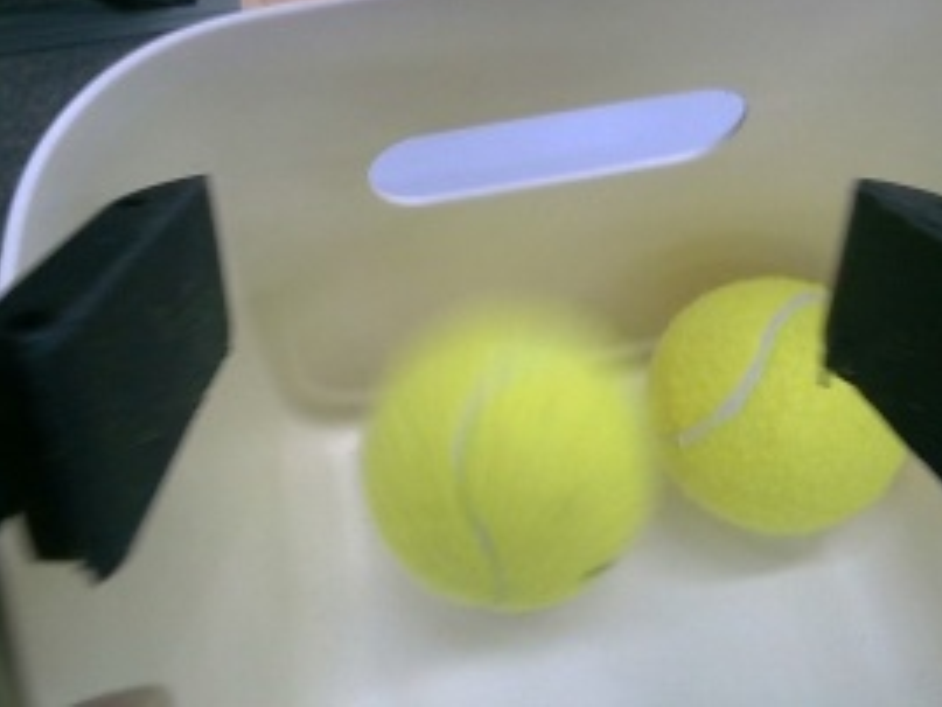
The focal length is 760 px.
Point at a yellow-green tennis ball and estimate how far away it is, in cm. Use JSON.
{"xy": [782, 453], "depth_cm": 17.8}
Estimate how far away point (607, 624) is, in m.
0.211
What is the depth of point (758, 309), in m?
0.185
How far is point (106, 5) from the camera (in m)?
1.246
